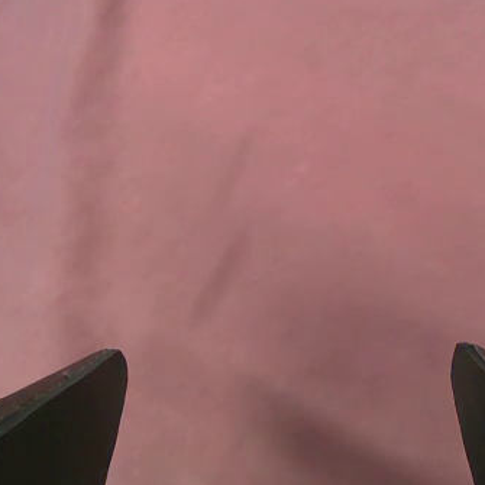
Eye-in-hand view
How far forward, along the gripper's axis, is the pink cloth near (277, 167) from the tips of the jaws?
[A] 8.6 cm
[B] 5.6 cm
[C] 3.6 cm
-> [A] 8.6 cm
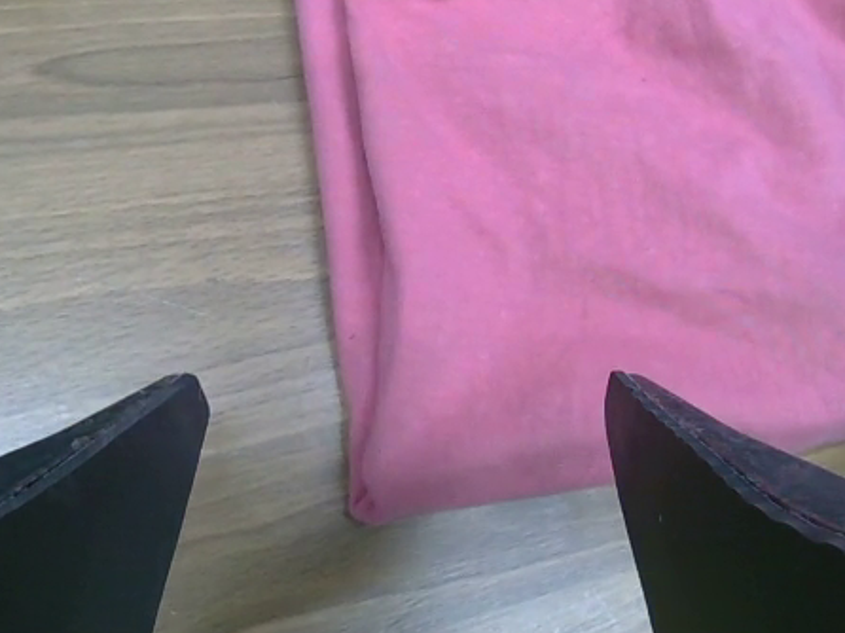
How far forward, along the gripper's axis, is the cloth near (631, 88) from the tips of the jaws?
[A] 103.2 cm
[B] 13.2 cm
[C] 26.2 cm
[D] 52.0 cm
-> [B] 13.2 cm
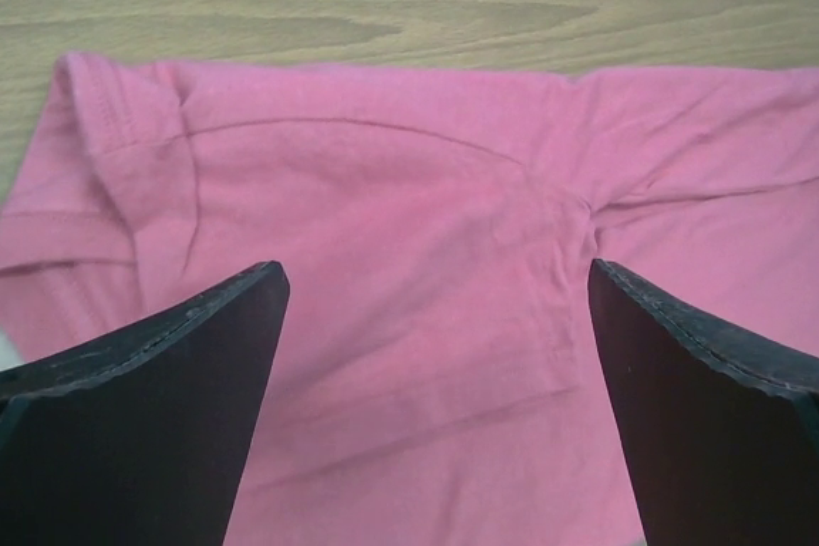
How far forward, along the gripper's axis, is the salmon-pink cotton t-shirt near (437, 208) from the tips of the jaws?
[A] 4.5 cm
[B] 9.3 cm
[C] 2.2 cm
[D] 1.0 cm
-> [B] 9.3 cm
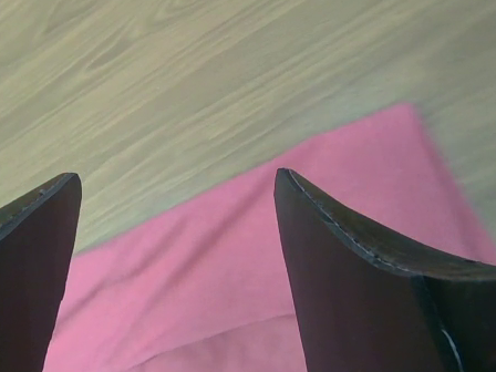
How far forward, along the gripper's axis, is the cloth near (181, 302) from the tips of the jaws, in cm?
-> 1.3 cm.
